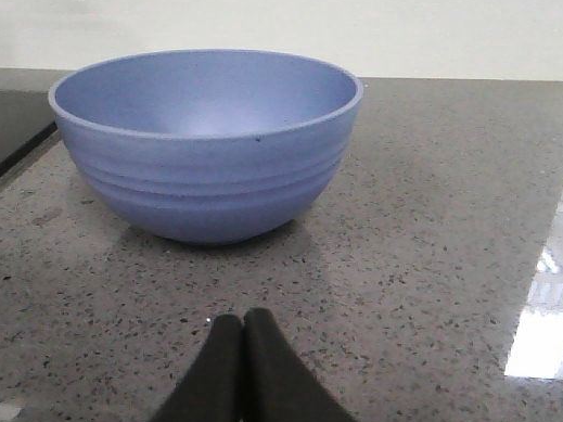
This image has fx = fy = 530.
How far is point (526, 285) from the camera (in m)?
0.24
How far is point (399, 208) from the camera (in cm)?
30.1
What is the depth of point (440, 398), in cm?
18.3
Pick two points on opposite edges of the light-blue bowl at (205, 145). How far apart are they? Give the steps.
Actual size ≈ 12.0 cm
Opposite edges: (67, 146), (345, 146)
Size in pixels = 345 − 67 = 278 px
